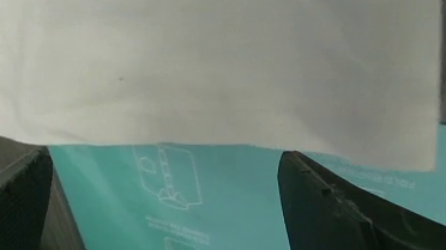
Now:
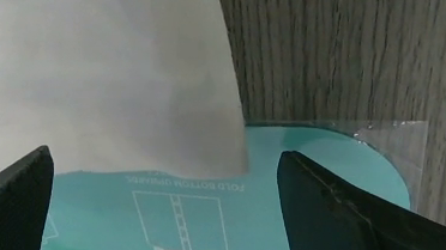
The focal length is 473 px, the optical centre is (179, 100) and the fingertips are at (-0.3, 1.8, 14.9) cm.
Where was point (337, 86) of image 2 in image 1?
out of view
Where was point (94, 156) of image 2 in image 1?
[260, 131]
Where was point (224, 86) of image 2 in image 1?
[422, 77]
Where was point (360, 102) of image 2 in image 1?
out of view
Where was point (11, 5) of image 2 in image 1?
out of view
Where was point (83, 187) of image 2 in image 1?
[239, 160]
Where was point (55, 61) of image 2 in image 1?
[246, 34]
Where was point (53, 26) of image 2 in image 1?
[253, 1]
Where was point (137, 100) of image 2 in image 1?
[320, 80]
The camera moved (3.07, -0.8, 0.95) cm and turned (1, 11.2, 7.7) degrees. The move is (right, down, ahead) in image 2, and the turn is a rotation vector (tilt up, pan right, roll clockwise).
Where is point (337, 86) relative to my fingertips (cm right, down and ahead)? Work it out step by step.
Same point in image 1: out of view, so can't triangulate
Estimated depth ≈ 14.1 cm
Right of the camera = (x - centre x) * depth / focal length = (337 - 179) * 14.1 / 473 = 4.7 cm
Down from the camera = (y - centre y) * depth / focal length = (86 - 100) * 14.1 / 473 = -0.4 cm
Offset = (right, down, depth) - fingertips = (4.7, -0.4, 14.1) - (-0.3, 1.8, 14.9) = (5.0, -2.2, -0.8) cm
If I closed now, would that point be between the fingertips? no
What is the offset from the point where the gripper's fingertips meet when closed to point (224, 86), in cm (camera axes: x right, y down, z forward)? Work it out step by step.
Same point in image 1: (422, 77)
Lens distortion: small
With the camera's turn undone = (422, 77) rotated by (-1, -11.2, -7.7) degrees = (310, 63)
Shift in x = 310 - 224 = 86 px
Pixels from centre = 310 - 179 = 131 px
Depth = (focal length * move right - pixels from centre * move ahead) / shift = (473 * 3.07 - 131 * 0.95) / 86 = (1452.11 - 124.45) / 86 = 1327.66 / 86 = 15.4 cm
Right of the camera = (x - centre x) * depth / focal length = (224 - 179) * 15.4 / 473 = 1.5 cm
Down from the camera = (y - centre y) * depth / focal length = (86 - 100) * 15.4 / 473 = -0.5 cm
Offset = (right, down, depth) - fingertips = (1.5, -0.5, 15.4) - (-0.3, 1.8, 14.9) = (1.8, -2.3, 0.5) cm
If I closed now, would that point be between the fingertips? no
